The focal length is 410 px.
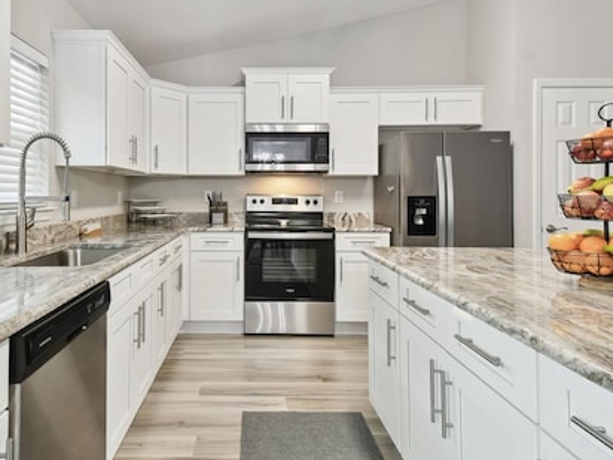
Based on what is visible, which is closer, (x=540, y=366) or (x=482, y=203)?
(x=540, y=366)

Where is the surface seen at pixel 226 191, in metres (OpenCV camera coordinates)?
(-0.84, -0.40, 4.15)

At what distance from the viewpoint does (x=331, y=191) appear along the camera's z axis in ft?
13.9

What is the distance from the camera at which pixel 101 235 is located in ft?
9.29

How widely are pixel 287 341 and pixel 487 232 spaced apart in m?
1.87

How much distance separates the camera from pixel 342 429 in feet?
7.38

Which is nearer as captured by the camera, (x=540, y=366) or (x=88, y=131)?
(x=540, y=366)

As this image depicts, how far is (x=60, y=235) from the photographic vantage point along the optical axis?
2367 mm

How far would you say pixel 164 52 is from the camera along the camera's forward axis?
374 centimetres

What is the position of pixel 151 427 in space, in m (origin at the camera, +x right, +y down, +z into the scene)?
(-0.82, 1.02, 2.10)

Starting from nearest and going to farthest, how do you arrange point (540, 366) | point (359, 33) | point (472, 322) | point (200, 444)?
point (540, 366), point (472, 322), point (200, 444), point (359, 33)

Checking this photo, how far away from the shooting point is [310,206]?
13.4 feet

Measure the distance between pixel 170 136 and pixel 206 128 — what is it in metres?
0.34

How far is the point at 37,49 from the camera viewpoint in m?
2.16

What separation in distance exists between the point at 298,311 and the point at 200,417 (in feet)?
5.00

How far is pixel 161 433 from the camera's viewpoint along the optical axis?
2.06 m

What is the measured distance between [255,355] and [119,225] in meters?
1.71

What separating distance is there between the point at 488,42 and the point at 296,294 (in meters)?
2.88

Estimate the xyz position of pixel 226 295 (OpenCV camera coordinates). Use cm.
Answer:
(-72, 57, 359)

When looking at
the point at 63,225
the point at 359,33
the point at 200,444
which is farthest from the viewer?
the point at 359,33

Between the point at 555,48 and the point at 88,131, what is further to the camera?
the point at 555,48

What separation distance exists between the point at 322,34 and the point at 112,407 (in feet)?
12.7

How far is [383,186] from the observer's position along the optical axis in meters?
3.98
